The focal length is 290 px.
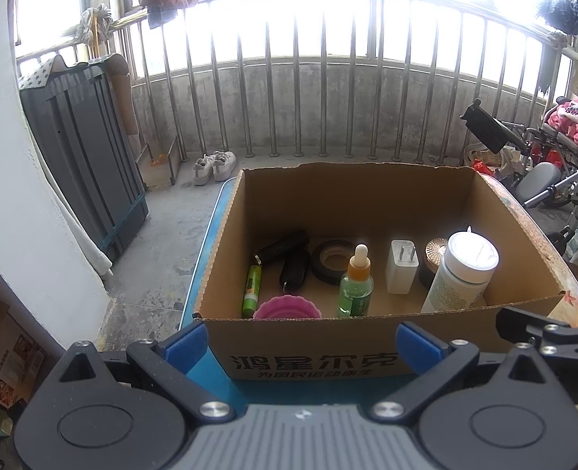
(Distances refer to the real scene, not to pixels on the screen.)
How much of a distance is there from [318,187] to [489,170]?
1232 millimetres

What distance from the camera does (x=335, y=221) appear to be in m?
0.43

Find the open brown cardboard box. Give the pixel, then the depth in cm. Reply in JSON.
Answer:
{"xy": [300, 353], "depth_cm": 22.2}

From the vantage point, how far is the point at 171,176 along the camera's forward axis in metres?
1.64

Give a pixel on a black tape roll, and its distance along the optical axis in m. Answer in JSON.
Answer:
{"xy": [333, 260], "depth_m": 0.390}

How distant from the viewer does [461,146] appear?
1.55m

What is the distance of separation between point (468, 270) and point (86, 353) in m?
0.27

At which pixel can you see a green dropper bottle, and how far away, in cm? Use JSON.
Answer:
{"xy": [357, 288], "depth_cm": 28.2}

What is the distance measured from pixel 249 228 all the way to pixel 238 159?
1.60 meters

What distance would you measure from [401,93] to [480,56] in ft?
1.80

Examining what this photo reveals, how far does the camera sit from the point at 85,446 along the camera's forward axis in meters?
0.04

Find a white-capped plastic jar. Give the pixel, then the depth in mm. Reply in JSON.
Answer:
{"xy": [461, 276], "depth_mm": 233}

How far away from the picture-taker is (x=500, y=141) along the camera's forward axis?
889 millimetres

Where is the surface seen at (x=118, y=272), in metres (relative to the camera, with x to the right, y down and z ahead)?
(-0.731, 0.150, 1.100)

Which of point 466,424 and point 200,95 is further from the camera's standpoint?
point 200,95

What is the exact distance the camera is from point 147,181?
1.65 m

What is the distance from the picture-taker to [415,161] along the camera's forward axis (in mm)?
1680

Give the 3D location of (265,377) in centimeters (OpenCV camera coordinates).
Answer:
(-2.3, 13.5, 25.6)

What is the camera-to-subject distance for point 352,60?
1.41 metres

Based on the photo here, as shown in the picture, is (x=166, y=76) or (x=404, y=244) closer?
(x=404, y=244)
